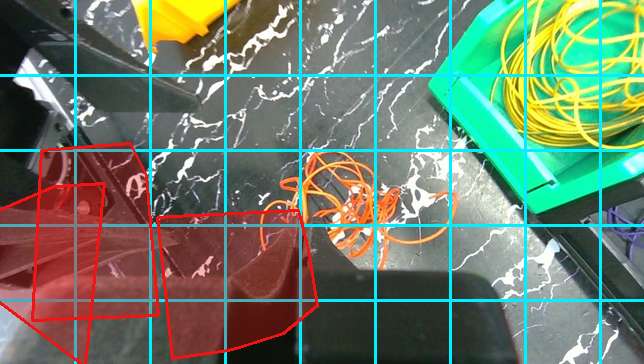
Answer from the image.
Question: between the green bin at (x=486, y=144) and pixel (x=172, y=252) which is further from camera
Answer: Pixel (x=172, y=252).

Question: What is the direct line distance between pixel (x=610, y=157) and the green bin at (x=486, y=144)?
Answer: Roughly 6.7 centimeters.

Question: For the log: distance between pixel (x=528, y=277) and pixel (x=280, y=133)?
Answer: Roughly 24.4 centimeters.

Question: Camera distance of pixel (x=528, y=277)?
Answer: Roughly 24.8 centimeters.

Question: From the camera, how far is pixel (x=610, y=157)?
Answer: Roughly 18.7 centimeters.

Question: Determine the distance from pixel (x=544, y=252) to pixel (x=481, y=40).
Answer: Roughly 16.2 centimeters.

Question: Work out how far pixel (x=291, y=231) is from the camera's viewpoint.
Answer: Roughly 11.9 centimeters.

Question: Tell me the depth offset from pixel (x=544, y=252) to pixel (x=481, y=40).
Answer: Roughly -4.2 centimeters.

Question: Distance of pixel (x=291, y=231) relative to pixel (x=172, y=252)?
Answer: Roughly 29.5 centimeters.

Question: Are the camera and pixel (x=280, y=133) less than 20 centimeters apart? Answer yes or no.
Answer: No.

